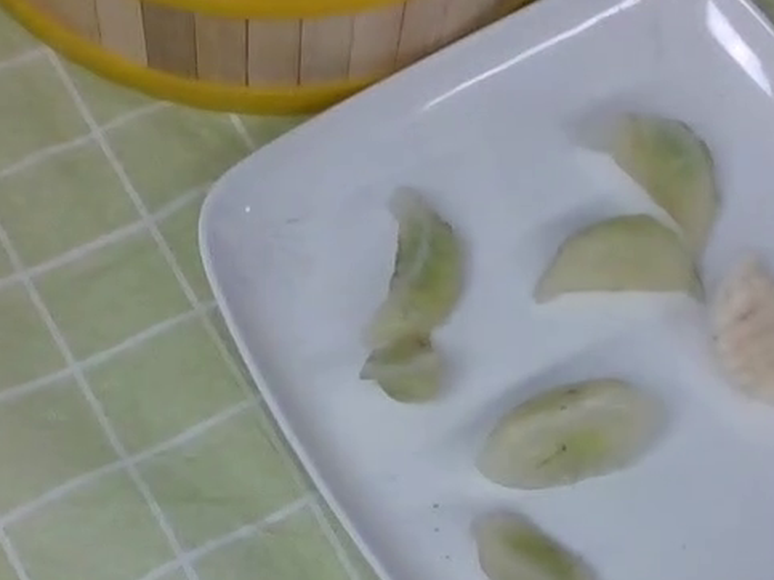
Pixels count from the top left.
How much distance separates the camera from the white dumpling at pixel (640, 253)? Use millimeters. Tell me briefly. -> Roughly 498 mm from the viewpoint.
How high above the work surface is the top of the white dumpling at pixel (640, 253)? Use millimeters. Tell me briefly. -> It reaches 23 mm.
